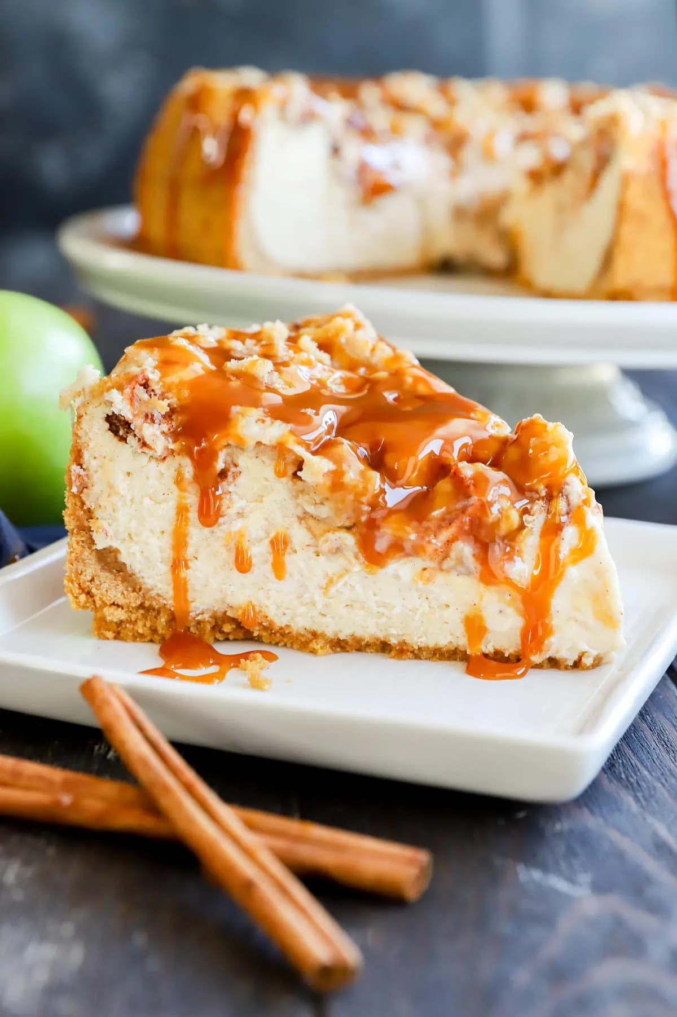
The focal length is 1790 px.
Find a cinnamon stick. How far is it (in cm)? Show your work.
Pixel: (227, 843)
Edge pixels: (87, 681), (346, 984)
Size in the image = √((346 - 87)² + (984 - 681)²) = 399 px
Actual size ≈ 6.4 cm
Distance = focal length · actual size / size in the image = 1790 · 6.4 / 399 = 28.7 cm
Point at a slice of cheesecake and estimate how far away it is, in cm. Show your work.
Pixel: (328, 503)
Edge pixels: (72, 447), (613, 568)
Size in the image = √((613 - 72)² + (568 - 447)²) = 554 px
Actual size ≈ 11.0 cm
Distance = focal length · actual size / size in the image = 1790 · 11.0 / 554 = 35.5 cm
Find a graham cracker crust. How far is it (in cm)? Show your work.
Pixel: (158, 617)
Edge pixels: (68, 572), (601, 662)
Size in the image = √((601 - 68)² + (662 - 572)²) = 541 px
Actual size ≈ 11.0 cm
Distance = focal length · actual size / size in the image = 1790 · 11.0 / 541 = 36.4 cm
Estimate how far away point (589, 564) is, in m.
0.348
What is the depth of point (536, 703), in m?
0.334
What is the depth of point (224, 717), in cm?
31.9
